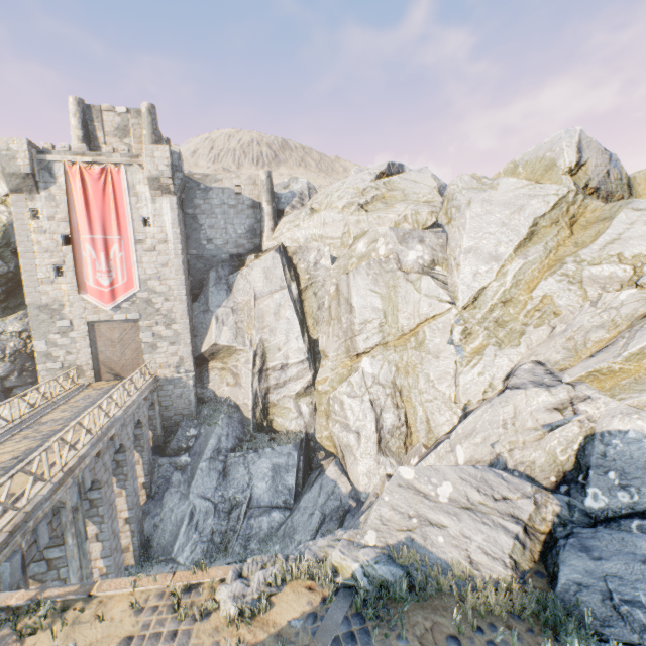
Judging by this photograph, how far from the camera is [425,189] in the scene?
22703 mm

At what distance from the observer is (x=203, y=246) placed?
24672 mm

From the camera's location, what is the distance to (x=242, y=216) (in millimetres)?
25203

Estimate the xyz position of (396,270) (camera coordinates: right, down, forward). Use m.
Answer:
(4.07, -2.95, 17.97)

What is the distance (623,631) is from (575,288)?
38.4 ft

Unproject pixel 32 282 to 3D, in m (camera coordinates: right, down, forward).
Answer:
(-17.59, -2.48, 19.58)

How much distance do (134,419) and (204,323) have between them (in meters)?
8.16

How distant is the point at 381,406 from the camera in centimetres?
1617

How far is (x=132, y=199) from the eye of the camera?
20.5 m

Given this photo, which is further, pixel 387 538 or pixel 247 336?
pixel 247 336

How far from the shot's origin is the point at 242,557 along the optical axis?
52.4 feet

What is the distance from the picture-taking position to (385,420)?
52.1ft

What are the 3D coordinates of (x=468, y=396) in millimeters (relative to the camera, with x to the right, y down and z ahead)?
(5973, 2997, 13227)

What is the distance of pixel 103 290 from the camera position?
20406mm

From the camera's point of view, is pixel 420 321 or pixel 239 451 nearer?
pixel 420 321

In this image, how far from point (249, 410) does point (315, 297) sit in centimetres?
873

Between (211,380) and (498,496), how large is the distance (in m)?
19.7

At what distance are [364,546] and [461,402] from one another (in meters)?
8.73

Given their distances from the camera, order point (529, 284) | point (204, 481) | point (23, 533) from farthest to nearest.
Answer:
point (204, 481) → point (529, 284) → point (23, 533)

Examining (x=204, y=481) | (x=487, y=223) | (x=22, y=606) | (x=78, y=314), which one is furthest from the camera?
(x=78, y=314)

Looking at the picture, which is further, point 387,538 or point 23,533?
point 23,533

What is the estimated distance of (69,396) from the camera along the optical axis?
59.9 feet

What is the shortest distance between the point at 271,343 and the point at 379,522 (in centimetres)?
1601
